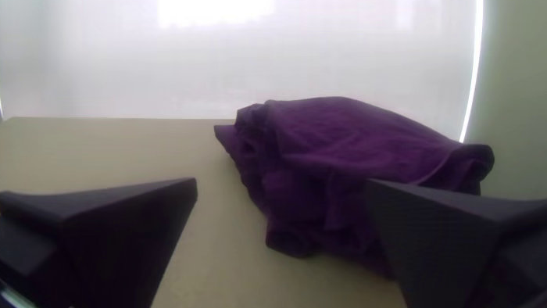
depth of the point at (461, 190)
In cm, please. Its depth is about 18.2 centimeters.
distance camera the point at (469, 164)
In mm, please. Somewhere near 181 millimeters.
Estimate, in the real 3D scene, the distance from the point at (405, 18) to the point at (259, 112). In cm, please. Just about 49.7 centimeters.
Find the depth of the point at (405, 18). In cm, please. The depth is 55.1 centimeters.
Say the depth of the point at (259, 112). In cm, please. Around 33.5 centimeters.
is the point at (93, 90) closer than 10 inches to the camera No.
